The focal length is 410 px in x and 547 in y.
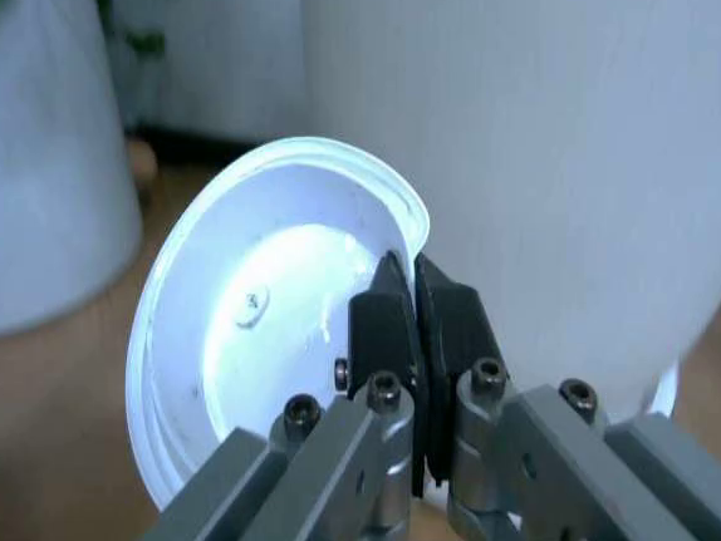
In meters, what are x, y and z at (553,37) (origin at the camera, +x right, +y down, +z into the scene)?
(0.092, -0.083, 0.193)

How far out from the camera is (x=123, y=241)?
0.700 metres

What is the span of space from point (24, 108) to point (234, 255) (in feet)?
1.733

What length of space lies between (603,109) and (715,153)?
0.068 meters

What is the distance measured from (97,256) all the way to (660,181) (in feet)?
2.374

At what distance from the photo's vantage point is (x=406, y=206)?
0.157 metres

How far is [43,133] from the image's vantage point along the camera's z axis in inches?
21.30

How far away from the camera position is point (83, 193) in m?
0.606

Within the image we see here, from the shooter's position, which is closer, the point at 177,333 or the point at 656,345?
the point at 177,333

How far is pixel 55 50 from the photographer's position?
21.09 inches

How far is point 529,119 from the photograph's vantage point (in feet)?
0.696

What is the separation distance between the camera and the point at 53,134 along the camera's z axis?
553 millimetres

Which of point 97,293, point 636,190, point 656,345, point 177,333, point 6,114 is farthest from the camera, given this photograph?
point 97,293

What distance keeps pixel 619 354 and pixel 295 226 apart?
0.774 ft

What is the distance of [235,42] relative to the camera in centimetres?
84.9

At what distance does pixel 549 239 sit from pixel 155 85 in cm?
97.8

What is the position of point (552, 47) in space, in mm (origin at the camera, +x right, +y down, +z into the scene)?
(93, -81, 195)

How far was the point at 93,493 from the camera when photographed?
0.436 m

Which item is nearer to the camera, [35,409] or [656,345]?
[656,345]

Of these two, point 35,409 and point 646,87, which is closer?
point 646,87

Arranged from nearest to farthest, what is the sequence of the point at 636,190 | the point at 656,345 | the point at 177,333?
the point at 177,333 < the point at 636,190 < the point at 656,345

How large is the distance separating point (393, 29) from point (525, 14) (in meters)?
0.071

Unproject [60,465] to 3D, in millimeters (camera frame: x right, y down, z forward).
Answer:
(-341, 166, 458)
